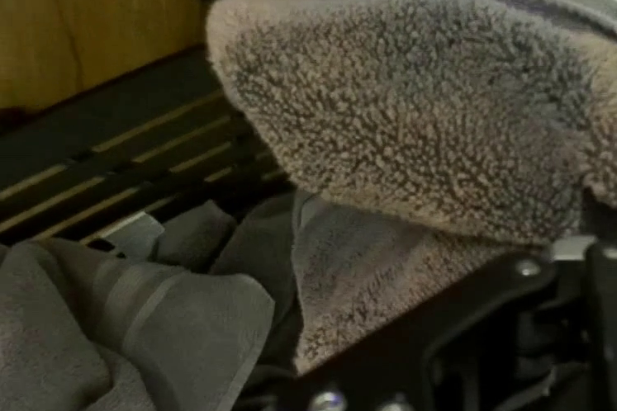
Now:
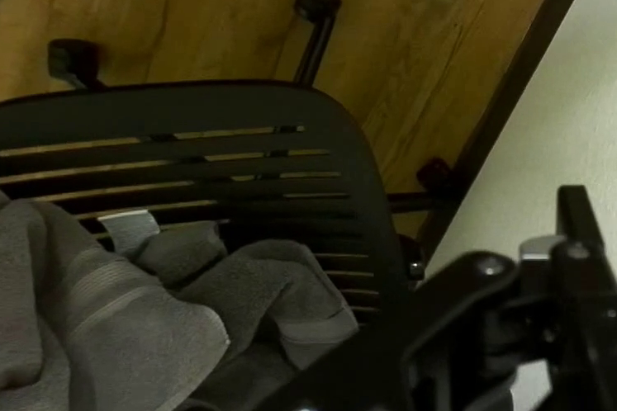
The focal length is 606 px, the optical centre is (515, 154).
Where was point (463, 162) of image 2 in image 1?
hidden
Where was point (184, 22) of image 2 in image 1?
[98, 56]
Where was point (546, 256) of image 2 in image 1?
on the gripper
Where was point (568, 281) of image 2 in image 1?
on the gripper
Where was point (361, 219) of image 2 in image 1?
hidden
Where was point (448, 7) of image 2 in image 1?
out of view
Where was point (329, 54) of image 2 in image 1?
hidden
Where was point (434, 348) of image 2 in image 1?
on the gripper
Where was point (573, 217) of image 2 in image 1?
on the gripper
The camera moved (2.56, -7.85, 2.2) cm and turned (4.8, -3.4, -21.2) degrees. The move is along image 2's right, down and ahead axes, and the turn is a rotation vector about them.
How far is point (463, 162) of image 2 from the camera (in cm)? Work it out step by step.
In image 1: hidden, so can't triangulate
Depth ≈ 123.6 cm
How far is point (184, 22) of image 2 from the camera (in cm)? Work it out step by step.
In image 1: (98, 56)
Lens distortion: small
Corrected for the turn = (98, 56) rotated by (-4.8, 3.4, 21.2) degrees = (206, -21)
Disparity in y = -21 − 22 = -43 px
Pixels from centre = -21 − 154 = -175 px
Depth = (focal length × move down − pixels from centre × move ahead) / disparity = (606 × (-7.85) − (-175) × 2.2) / (-43) = (-4757.1 − (-385)) / (-43) = -4372.1 / (-43) = 101.7 cm
